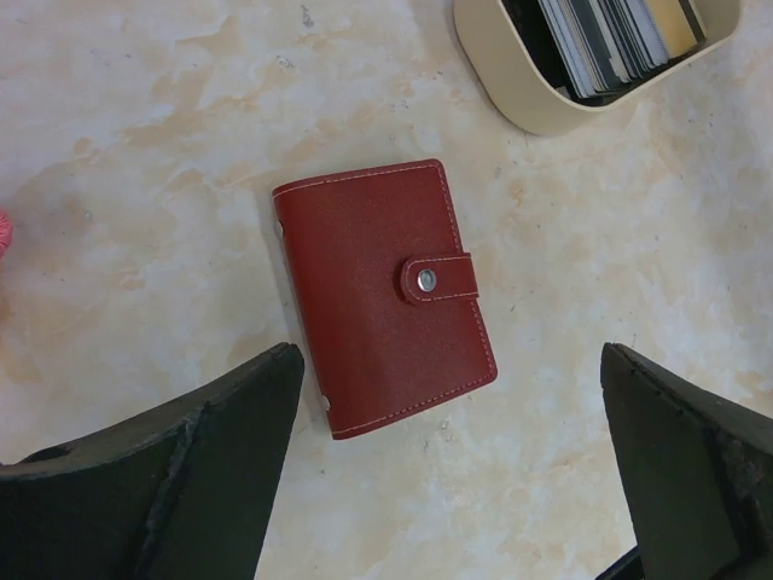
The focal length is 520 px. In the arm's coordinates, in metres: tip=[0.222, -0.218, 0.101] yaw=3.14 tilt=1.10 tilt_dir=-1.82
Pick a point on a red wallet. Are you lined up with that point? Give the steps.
Red wallet: at (378, 260)
Spot straight below the gripper: (374, 366)
Offset right in the image ≈ 0.000 m
Offset up in the image ≈ 0.043 m
Image right, in the arm's axes = (cos(yaw), sin(yaw)) = (cos(3.14), sin(3.14)) = (-1.000, 0.002)
Image up, in the arm's axes = (-sin(yaw), cos(yaw)) = (-0.002, -1.000)
Move = offset right × image right + offset up × image up = 0.000 × (-1.000, 0.002) + 0.043 × (-0.002, -1.000) = (0.000, -0.043) m
Goal = tip + move = (0.222, -0.218) + (0.000, -0.043) = (0.222, -0.261) m
Distance to move = √(0.000² + (-0.043)²) = 0.043 m
Lined up (within 0.02 m)? 0.043 ≥ 0.02, so no
